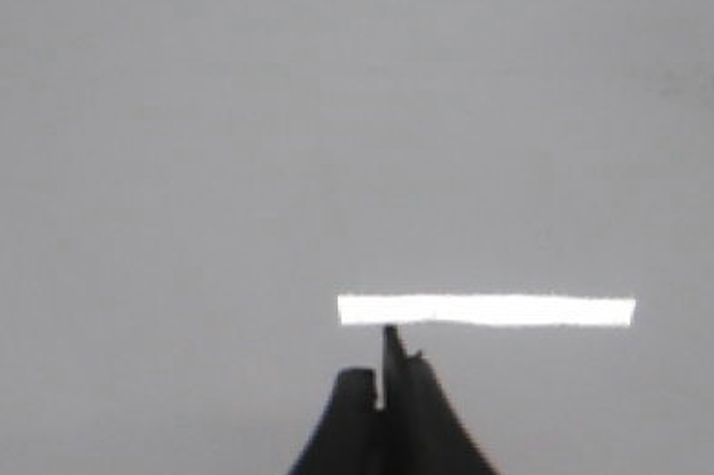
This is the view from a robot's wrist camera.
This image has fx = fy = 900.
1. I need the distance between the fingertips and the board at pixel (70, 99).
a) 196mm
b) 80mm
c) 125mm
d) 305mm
d) 305mm
